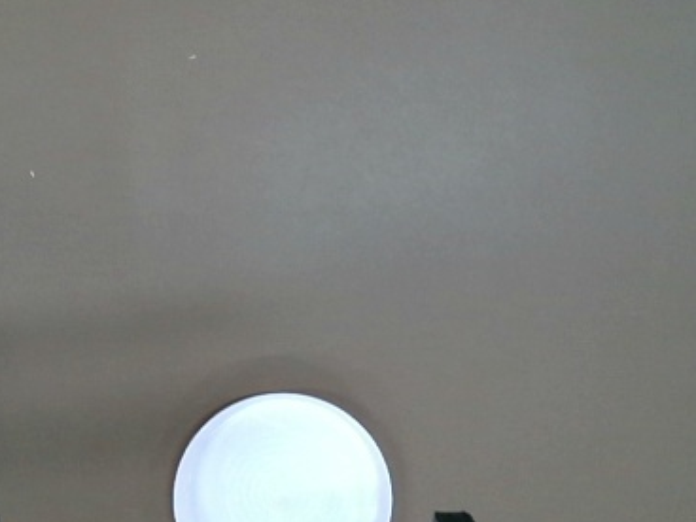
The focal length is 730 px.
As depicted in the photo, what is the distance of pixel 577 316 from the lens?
2.128 ft

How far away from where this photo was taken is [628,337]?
2.146 feet

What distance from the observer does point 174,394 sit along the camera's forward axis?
0.615 metres

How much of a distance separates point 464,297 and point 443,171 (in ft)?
0.357

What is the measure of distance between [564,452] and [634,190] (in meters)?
0.233

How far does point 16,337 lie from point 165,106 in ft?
0.770

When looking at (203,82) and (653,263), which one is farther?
(653,263)

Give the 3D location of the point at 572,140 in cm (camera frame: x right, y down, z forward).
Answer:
(18.7, -10.1, 64.1)

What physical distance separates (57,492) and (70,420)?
0.212 feet

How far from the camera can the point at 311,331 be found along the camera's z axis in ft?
2.050

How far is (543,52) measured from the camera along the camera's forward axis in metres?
0.634

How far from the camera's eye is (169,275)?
2.000ft

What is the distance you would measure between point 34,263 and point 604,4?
0.527 m

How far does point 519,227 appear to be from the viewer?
0.640 metres

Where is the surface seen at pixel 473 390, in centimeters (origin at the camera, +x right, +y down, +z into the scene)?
(10.6, 11.1, 64.2)

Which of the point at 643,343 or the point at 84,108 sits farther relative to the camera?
the point at 643,343

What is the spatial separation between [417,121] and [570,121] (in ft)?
0.424

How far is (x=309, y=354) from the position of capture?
0.626 meters

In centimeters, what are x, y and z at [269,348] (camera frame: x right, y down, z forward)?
(-6.8, 7.5, 62.2)

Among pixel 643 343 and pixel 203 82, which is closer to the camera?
pixel 203 82

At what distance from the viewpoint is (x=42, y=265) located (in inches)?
23.54
